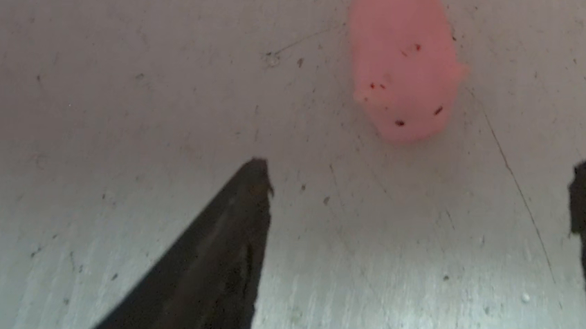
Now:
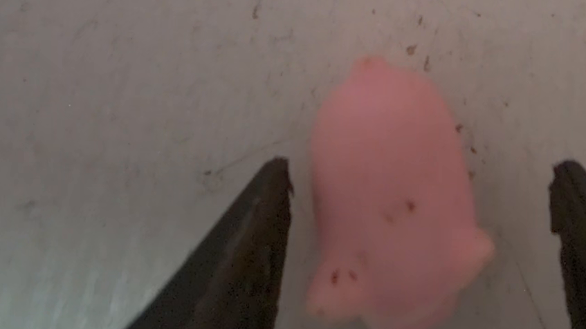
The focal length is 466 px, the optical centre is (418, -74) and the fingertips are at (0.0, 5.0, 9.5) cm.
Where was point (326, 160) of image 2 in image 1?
[360, 21]
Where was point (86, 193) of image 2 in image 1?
[182, 68]
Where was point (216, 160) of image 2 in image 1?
[274, 45]
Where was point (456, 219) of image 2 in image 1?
[448, 59]
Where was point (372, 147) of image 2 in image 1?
[393, 12]
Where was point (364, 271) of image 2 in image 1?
[390, 85]
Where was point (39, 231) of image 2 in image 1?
[148, 94]
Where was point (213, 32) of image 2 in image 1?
out of view
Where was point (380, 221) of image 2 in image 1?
[398, 55]
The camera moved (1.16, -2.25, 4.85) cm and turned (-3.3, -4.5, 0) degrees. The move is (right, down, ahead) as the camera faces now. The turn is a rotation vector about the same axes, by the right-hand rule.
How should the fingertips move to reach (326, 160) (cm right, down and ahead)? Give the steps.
Same point in image 1: (360, 21)
Lens distortion: small
With the camera's turn undone = (360, 21) rotated by (3.3, 4.5, 0) degrees = (397, -7)
Disparity in y = -7 - 160 = -167 px
Pixels from centre = -7 - (-74) = 67 px
Depth = (focal length * move down - pixels from centre * move ahead) / disparity = (466 * (-2.25) - 67 * 4.85) / (-167) = (-1048.5 - 324.95) / (-167) = -1373.45 / (-167) = 8.2 cm
Right of the camera ≈ -1.6 cm
Down from the camera ≈ 3.9 cm
From the fingertips = (right, down, depth) - fingertips = (-1.6, 3.9, 8.2) - (0.0, 5.0, 9.5) = (-1.6, -1.1, -1.3) cm
Would closing now pinch that exact spot? maybe
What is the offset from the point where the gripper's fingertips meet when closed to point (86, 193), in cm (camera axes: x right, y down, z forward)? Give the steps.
Same point in image 1: (182, 68)
Lens distortion: small
With the camera's turn undone = (182, 68) rotated by (3.3, 4.5, 0) degrees = (229, 35)
Disparity in y = 35 - 193 = -158 px
Pixels from centre = 35 - (-74) = 109 px
Depth = (focal length * move down - pixels from centre * move ahead) / disparity = (466 * (-2.25) - 109 * 4.85) / (-158) = (-1048.5 - 528.65) / (-158) = -1577.15 / (-158) = 10.0 cm
Right of the camera ≈ -7.2 cm
Down from the camera ≈ 5.4 cm
From the fingertips = (right, down, depth) - fingertips = (-7.2, 5.4, 10.0) - (0.0, 5.0, 9.5) = (-7.2, 0.4, 0.5) cm
Would closing now pinch that exact spot? no
